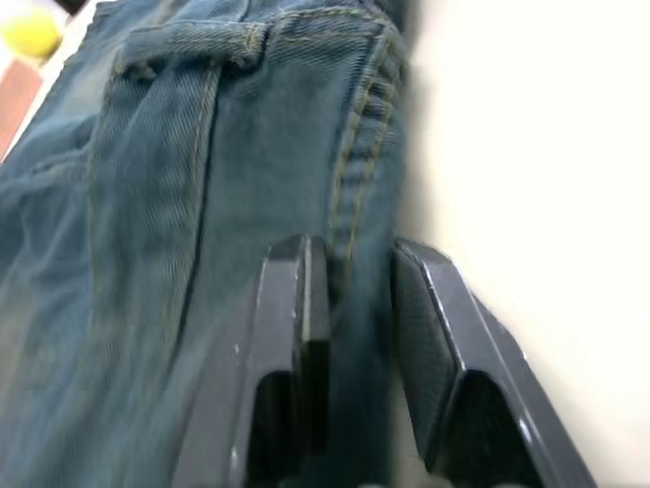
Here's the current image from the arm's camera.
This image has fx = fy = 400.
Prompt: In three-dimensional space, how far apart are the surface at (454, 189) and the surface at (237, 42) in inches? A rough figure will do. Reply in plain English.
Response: That's roughly 3 in.

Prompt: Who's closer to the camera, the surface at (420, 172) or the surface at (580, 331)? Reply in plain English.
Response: The surface at (580, 331), it seems.

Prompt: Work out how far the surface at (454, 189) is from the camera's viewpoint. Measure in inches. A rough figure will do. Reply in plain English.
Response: About 4 in from the camera.

